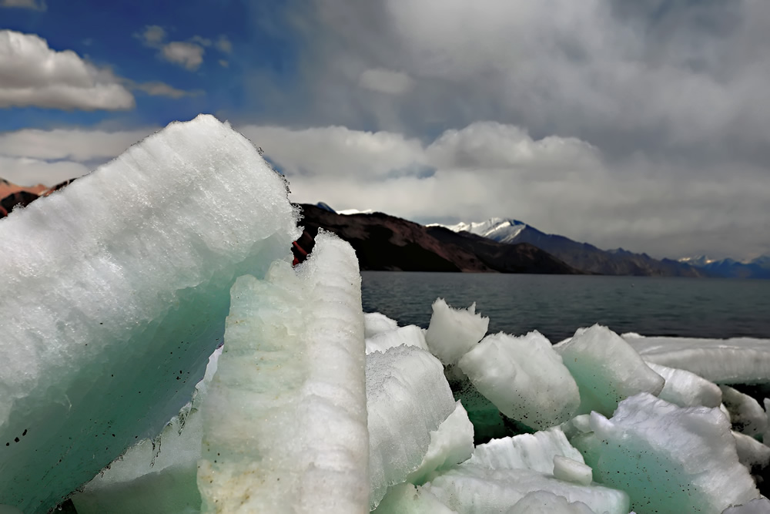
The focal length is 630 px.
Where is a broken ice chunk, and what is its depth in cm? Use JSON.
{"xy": [402, 412], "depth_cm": 188.5}
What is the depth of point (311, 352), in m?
1.524
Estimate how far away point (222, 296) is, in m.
1.734
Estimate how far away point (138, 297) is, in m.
1.597
